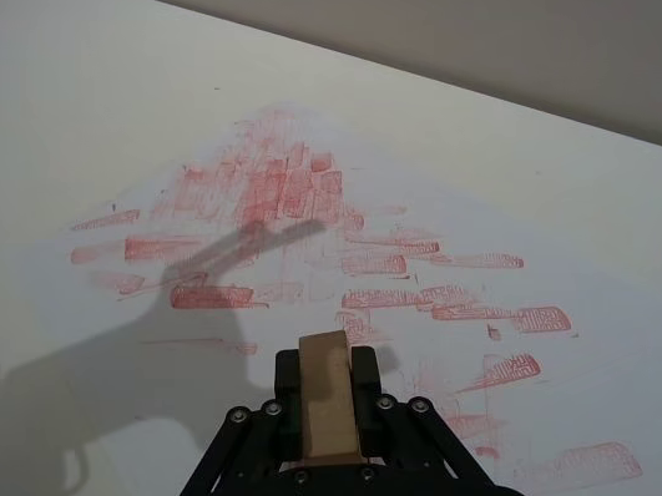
<question>Give the depth of the stamp @ [326, 408] relative to the camera.</question>
<answer>roughly 15.3 cm</answer>
<question>Give the depth of the surface at [584, 219] relative to the camera.</question>
<answer>roughly 23.4 cm</answer>
<question>Give the depth of the surface at [198, 267] relative to the camera.</question>
<answer>roughly 25.2 cm</answer>
